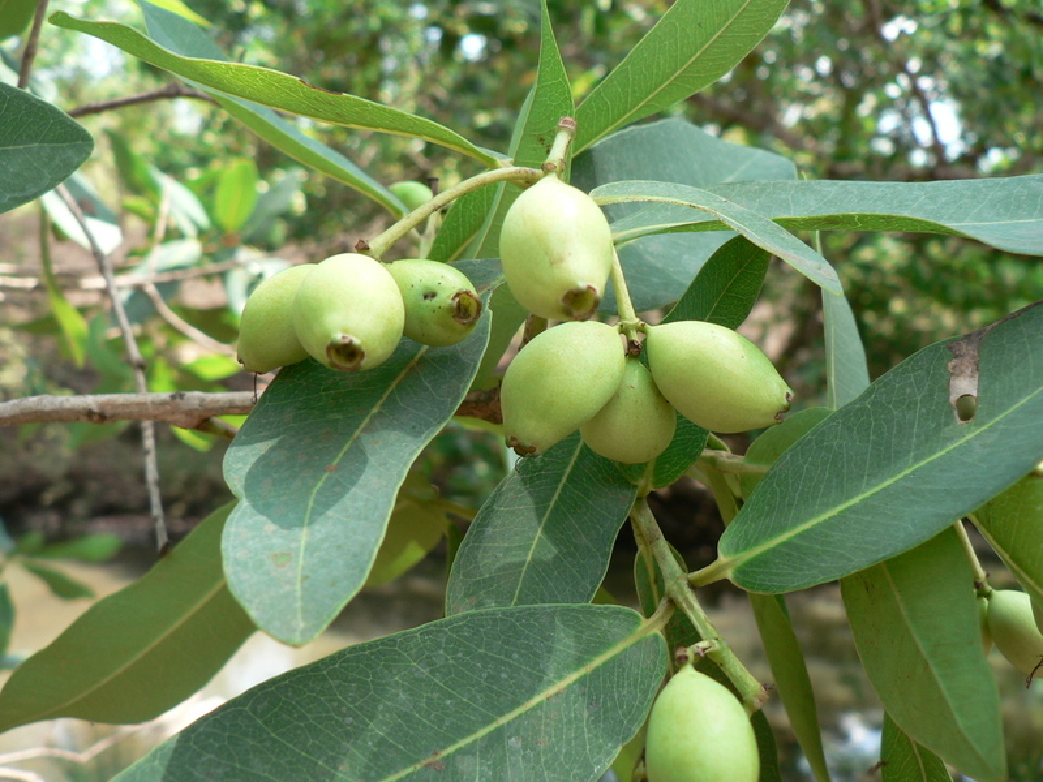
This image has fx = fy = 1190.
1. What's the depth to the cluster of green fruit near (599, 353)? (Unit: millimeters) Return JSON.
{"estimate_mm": 173}
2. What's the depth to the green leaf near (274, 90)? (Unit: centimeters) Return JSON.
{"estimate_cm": 19.4}
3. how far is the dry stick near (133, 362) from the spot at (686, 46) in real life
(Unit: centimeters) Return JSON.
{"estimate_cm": 16.1}
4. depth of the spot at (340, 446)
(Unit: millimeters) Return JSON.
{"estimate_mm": 178}
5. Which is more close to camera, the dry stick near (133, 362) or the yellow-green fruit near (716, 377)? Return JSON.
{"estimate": "yellow-green fruit"}
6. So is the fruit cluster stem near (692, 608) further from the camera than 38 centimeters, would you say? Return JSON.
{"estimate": false}
